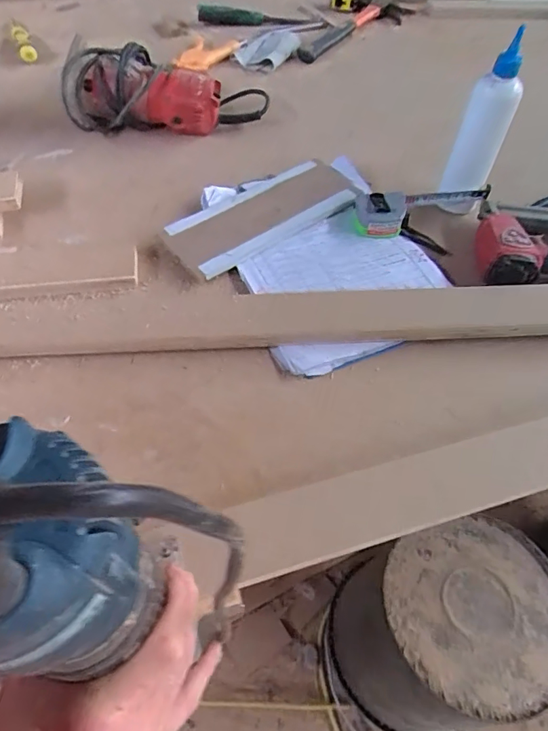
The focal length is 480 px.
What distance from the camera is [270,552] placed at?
1.159 feet

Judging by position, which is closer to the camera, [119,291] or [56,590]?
[56,590]

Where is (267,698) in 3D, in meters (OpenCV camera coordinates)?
(-0.012, 0.643, 0.928)

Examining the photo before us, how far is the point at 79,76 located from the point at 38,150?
4.45 inches

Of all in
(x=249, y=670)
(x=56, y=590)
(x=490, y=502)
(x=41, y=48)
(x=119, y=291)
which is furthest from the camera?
(x=249, y=670)

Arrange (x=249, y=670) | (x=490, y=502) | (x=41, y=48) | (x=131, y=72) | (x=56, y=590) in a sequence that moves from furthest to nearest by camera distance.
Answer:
(x=249, y=670)
(x=41, y=48)
(x=131, y=72)
(x=490, y=502)
(x=56, y=590)

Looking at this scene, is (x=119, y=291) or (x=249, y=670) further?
(x=249, y=670)

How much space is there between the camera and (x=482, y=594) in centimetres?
69.2

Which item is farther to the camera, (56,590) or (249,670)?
(249,670)

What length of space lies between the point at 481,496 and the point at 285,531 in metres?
0.16

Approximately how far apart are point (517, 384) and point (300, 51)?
72.7 cm

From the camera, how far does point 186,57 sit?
33.34 inches

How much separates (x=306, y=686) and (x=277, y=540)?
77.2cm

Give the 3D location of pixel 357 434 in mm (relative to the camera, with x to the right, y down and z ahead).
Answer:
(74, 61, 428)

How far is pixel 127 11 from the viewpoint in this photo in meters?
0.96

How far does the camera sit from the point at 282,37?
34.56 inches

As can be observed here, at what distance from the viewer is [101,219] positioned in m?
0.60

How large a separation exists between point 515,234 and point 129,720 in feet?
1.79

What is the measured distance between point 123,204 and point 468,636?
74.4 cm

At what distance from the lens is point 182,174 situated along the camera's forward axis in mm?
667

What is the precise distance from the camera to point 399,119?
0.97m

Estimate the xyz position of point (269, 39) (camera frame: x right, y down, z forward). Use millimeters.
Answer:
(-8, -590, 868)

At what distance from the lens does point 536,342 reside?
1.605ft
